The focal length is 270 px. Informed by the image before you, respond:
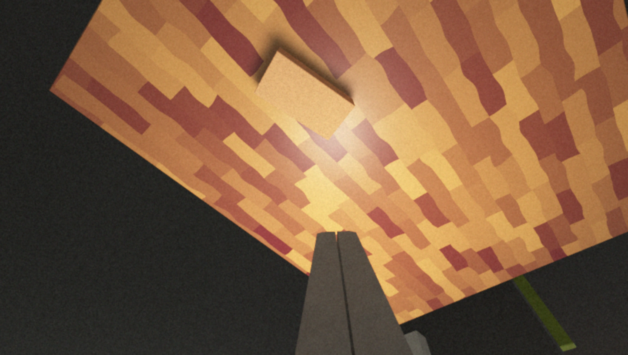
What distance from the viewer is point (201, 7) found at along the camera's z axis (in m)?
0.339

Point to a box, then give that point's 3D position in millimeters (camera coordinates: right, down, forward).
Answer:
(304, 95), at (-13, -111, 366)

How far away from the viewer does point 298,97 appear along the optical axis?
0.368m

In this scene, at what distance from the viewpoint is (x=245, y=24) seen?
34.8 centimetres

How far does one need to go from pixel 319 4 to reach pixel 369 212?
0.349m

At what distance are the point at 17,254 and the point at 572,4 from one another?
3.034 metres

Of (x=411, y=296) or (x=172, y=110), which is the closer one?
(x=172, y=110)

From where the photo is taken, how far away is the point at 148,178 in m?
1.588

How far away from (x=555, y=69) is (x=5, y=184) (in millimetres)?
2499

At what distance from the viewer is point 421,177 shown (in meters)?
0.476

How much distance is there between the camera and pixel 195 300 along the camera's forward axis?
225.5 centimetres

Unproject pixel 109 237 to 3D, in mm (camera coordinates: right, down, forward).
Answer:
(-1385, 405, 1854)

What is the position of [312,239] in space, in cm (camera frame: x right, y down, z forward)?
(-0.2, 12.7, 56.0)

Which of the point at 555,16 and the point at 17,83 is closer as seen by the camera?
the point at 555,16

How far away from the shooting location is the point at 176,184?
5.283 ft

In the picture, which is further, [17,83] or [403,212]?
[17,83]

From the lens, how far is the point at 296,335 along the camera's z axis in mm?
2551

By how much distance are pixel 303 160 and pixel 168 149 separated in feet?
0.727
